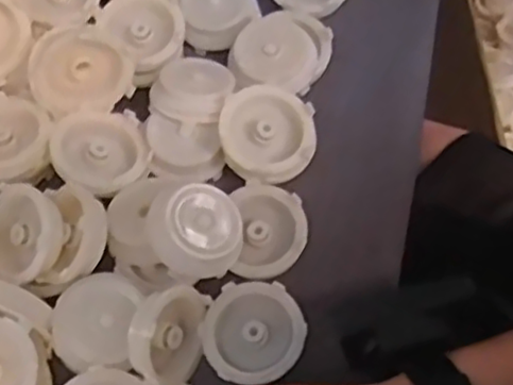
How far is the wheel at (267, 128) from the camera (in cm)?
41.3
